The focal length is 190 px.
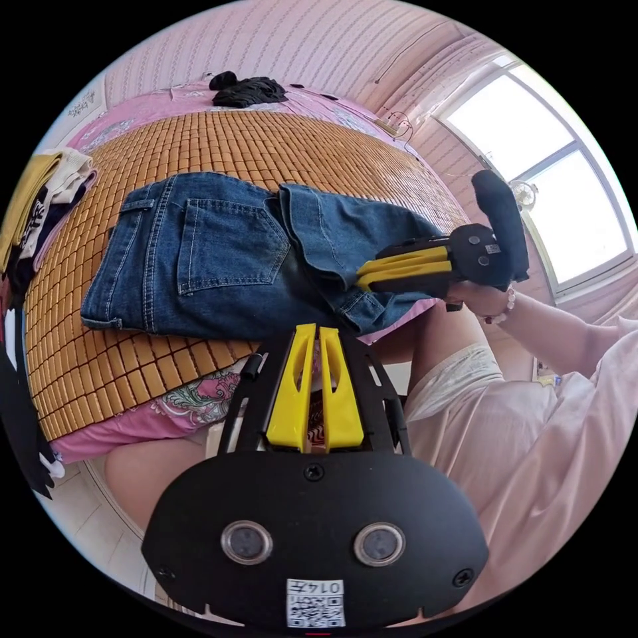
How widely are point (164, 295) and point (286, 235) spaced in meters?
0.19

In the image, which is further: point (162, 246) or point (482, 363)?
point (482, 363)

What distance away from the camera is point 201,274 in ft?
0.63

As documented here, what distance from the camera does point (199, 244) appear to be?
0.20 meters

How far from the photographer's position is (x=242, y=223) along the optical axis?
9.32 inches

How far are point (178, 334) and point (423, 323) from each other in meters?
0.55

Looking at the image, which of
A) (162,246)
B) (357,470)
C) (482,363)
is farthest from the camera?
(482,363)

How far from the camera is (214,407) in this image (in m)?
0.22

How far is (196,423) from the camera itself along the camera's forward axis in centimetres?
21.1

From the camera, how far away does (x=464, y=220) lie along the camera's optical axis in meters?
0.87

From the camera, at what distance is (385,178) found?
539 mm

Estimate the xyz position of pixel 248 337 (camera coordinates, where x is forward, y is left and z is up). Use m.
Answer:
(0.226, 0.091, -0.015)

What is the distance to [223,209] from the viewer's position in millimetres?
217

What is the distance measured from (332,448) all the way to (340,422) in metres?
0.01

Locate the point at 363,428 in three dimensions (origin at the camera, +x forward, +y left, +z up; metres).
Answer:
(0.064, -0.016, -0.040)

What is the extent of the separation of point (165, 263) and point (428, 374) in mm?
456

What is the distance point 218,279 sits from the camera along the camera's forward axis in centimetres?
20.4

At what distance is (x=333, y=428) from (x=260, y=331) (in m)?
0.19

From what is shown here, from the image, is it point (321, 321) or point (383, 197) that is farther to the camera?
point (383, 197)

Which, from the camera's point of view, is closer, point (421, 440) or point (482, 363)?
point (421, 440)

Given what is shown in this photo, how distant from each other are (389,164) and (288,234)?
0.77m

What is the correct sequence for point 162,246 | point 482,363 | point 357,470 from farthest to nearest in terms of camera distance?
point 482,363 → point 162,246 → point 357,470

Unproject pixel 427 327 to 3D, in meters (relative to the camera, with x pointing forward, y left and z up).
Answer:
(0.458, -0.288, -0.006)
